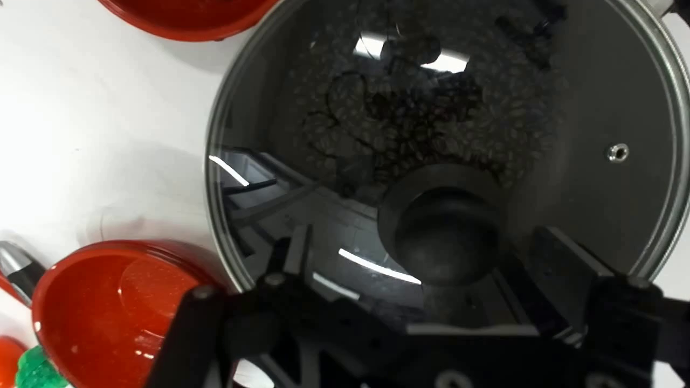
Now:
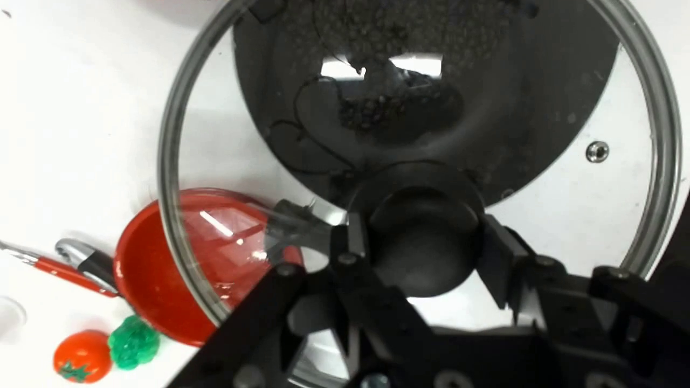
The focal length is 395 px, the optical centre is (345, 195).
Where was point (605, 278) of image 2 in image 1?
on the gripper
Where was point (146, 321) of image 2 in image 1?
[53, 363]
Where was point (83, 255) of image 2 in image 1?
[16, 265]
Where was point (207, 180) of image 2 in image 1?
[169, 225]
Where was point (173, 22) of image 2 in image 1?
[175, 57]
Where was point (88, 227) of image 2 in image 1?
[31, 235]
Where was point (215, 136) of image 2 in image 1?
[189, 183]
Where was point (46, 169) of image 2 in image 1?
[2, 166]
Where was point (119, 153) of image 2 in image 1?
[83, 171]
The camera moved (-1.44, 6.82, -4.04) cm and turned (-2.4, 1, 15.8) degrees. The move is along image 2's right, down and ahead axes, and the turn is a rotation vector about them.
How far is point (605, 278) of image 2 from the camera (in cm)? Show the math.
In image 1: it moves with the camera, so can't triangulate
Depth ~ 11.8 cm
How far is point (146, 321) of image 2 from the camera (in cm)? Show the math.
In image 1: (53, 363)
Lens distortion: small
With the camera's turn undone = (53, 363) rotated by (2.4, -1, -15.8) degrees = (103, 419)
Disparity in y = 419 - 321 = 98 px
Pixels from centre = 419 - 195 = 224 px
Depth = (focal length * move down - pixels from centre * move ahead) / disparity = (395 * 6.82 - 224 * (-4.04)) / 98 = (2693.9 - (-904.96)) / 98 = 3598.86 / 98 = 36.7 cm
